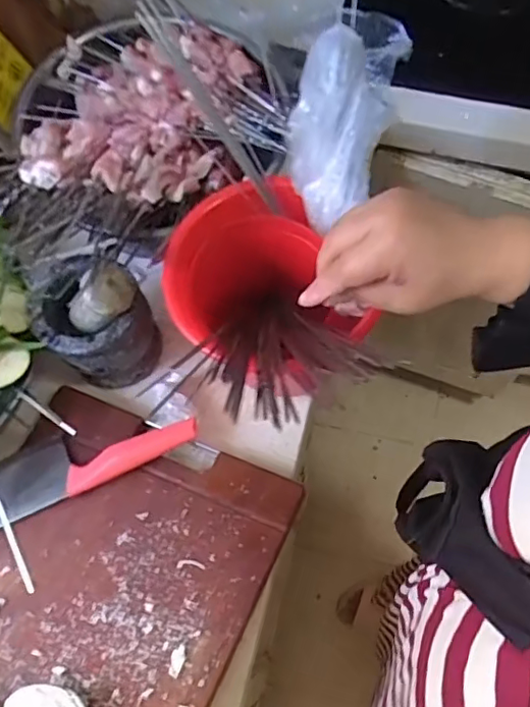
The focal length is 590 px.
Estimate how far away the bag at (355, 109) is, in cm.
48.7
